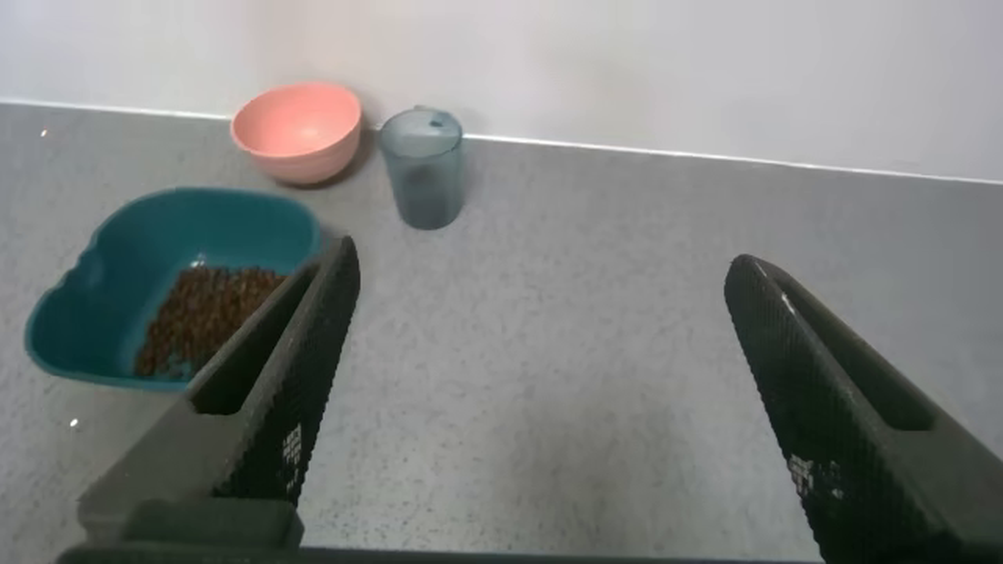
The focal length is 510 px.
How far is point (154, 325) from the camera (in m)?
0.49
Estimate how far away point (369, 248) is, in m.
0.56
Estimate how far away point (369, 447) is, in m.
0.42
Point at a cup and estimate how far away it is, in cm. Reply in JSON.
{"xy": [423, 132], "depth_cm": 56.1}
